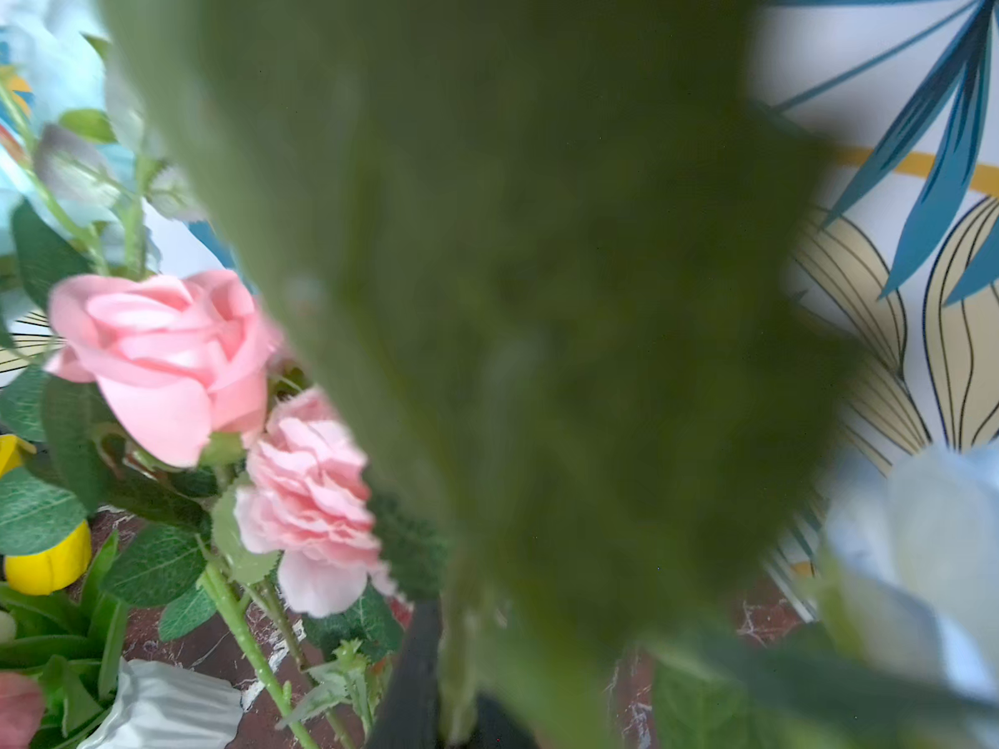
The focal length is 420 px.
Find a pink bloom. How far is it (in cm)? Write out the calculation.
Location: (172, 341)
Edges: (161, 276), (167, 463)
Size in pixels = √((167 − 161)² + (463 − 276)²) = 187 px
Physical size ≈ 5.3 cm
Distance = focal length × physical size / size in pixels = 420 × 5.3 / 187 = 11.9 cm
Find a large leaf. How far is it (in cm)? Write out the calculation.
Location: (51, 261)
Edges: (20, 273), (58, 235)
Size in pixels = √((58 − 20)² + (273 − 235)²) = 54 px
Physical size ≈ 1.6 cm
Distance = focal length × physical size / size in pixels = 420 × 1.6 / 54 = 12.4 cm
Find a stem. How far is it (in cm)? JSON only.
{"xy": [217, 586], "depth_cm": 17.4}
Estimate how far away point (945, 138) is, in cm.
29.9
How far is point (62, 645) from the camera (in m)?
0.24
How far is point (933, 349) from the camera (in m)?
0.33
